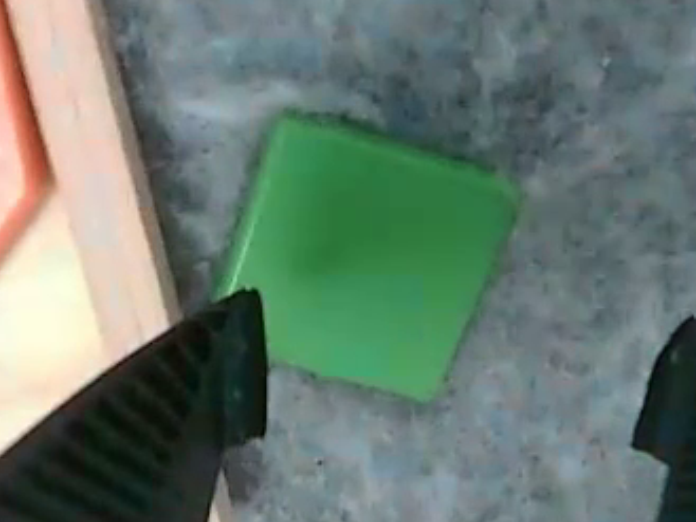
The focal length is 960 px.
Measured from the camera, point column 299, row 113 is 140 mm away.
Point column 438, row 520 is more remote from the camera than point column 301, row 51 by 31 mm.
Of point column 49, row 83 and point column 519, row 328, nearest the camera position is point column 49, row 83.
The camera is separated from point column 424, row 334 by 148 mm.
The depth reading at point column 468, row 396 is 161 mm.
